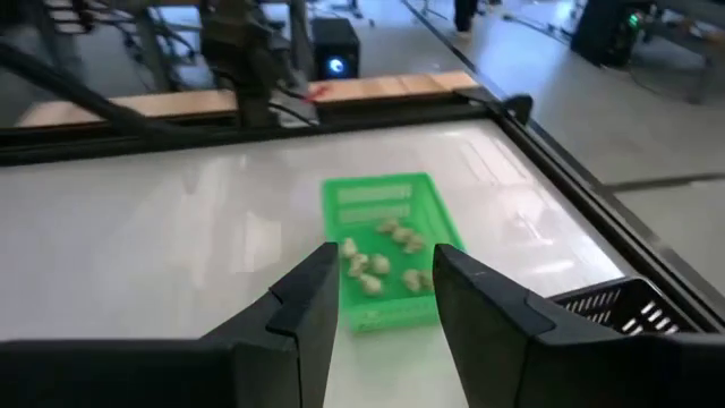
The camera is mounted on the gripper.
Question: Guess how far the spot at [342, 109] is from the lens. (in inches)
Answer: Approx. 22.6 inches

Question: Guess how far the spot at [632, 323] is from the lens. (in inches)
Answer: Approx. 11.9 inches

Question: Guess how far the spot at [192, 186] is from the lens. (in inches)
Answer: Approx. 17.9 inches

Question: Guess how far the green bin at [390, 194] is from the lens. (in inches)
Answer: Approx. 15.3 inches

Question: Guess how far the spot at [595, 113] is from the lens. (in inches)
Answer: Approx. 89.6 inches

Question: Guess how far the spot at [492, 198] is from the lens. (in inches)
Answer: Approx. 17.6 inches

